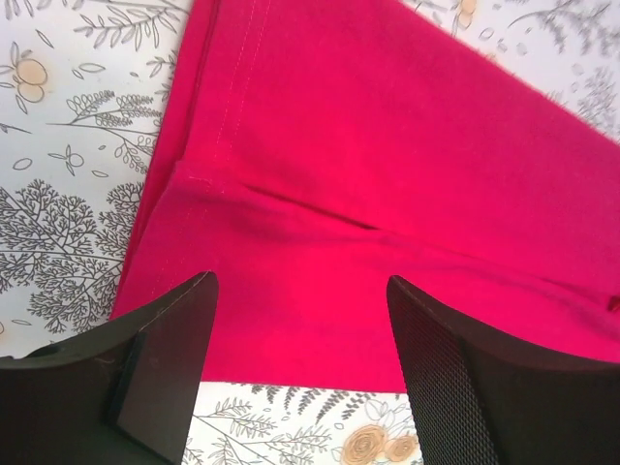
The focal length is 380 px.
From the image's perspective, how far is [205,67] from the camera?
0.546 ft

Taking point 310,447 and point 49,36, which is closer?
point 49,36

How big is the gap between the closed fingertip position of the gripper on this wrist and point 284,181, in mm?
66

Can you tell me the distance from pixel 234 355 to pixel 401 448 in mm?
182

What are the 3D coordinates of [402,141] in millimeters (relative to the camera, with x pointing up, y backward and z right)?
(53, -215, 57)

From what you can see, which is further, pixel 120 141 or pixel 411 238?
pixel 411 238

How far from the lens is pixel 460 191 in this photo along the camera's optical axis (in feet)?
0.792

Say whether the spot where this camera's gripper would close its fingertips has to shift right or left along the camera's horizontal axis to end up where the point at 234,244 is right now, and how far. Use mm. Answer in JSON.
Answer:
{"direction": "left", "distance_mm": 34}

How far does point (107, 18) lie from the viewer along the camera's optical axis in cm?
15.4

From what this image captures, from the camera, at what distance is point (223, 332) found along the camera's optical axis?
213mm

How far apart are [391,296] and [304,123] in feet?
0.327

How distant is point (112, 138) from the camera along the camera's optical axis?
167 mm

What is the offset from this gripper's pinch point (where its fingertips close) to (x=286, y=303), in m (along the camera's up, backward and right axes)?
(-0.022, -0.073, -0.008)

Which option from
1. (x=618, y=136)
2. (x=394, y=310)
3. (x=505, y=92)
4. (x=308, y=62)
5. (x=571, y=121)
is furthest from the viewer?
(x=618, y=136)

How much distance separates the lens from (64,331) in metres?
0.185

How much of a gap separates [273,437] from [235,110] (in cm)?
20.9

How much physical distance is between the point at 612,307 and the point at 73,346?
434 millimetres

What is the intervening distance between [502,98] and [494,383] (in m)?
0.220

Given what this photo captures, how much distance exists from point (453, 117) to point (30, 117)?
0.702 ft

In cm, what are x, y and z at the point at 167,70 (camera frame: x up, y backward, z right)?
(7.4, -16.7, -6.0)

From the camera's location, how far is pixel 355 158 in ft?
0.679

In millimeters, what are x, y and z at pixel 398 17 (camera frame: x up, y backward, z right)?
(112, -193, 49)

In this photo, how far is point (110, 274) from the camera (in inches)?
7.27

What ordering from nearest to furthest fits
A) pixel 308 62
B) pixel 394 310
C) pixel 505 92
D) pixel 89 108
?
pixel 394 310 < pixel 89 108 < pixel 308 62 < pixel 505 92

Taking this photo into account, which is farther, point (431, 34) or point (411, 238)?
point (411, 238)

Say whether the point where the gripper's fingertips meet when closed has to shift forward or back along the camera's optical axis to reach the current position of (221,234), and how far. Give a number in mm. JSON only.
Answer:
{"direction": "forward", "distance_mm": 44}

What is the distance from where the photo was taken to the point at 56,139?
16.0 cm
